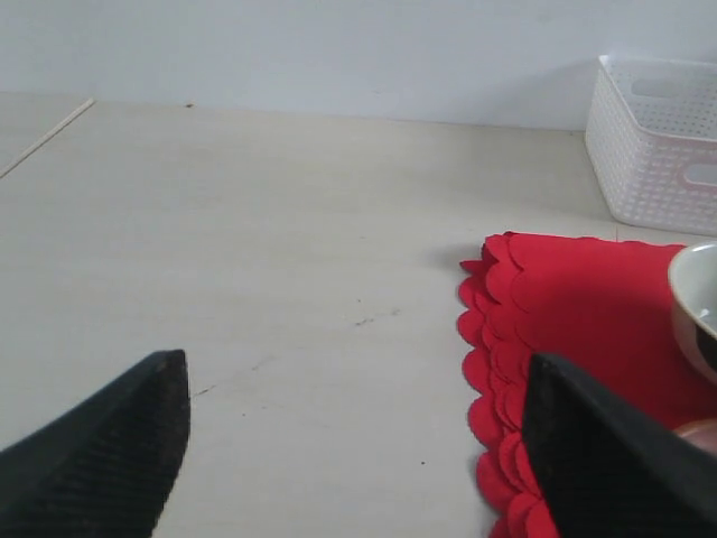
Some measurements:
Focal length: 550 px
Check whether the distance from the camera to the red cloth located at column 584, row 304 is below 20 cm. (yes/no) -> No
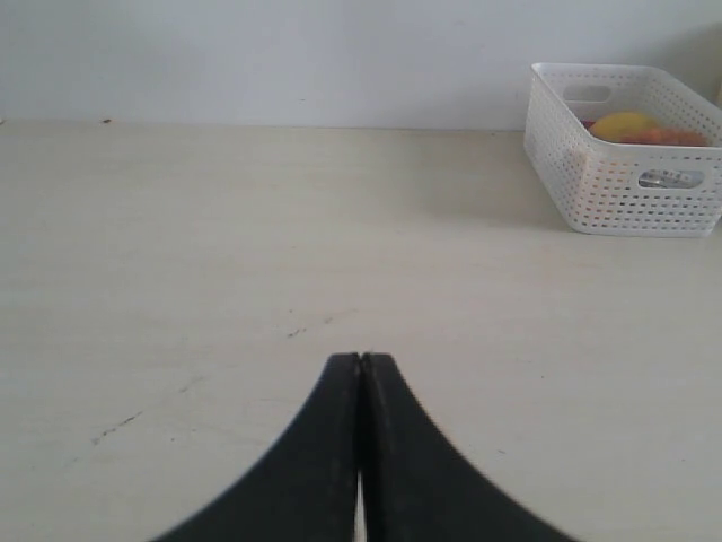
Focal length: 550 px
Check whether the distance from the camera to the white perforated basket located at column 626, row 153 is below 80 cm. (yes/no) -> Yes
